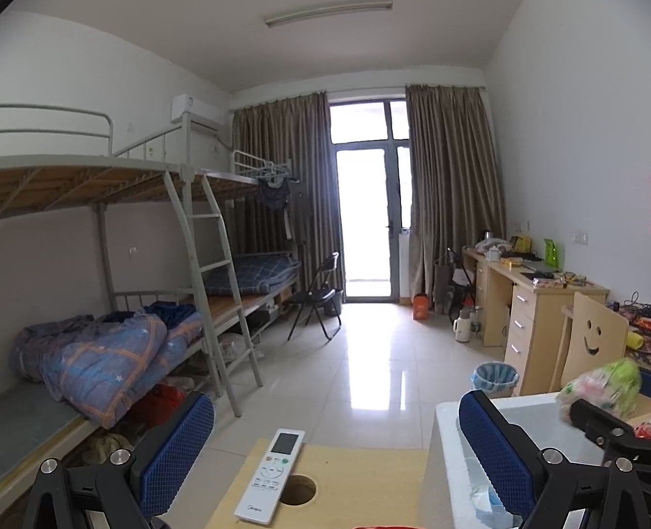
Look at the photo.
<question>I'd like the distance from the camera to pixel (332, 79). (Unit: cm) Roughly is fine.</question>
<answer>Roughly 337 centimeters.</answer>
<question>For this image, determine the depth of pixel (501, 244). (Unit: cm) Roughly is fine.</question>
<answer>Roughly 243 centimeters.</answer>
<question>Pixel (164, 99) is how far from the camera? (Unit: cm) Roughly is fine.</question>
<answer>Roughly 248 centimeters.</answer>
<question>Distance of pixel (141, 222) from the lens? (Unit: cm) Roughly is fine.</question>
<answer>Roughly 234 centimeters.</answer>
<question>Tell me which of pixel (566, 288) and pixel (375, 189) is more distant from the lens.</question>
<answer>Pixel (375, 189).</answer>
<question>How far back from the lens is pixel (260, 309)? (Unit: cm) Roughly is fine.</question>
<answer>Roughly 294 centimeters.</answer>
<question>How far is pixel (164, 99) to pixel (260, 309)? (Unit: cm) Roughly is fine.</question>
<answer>Roughly 252 centimeters.</answer>
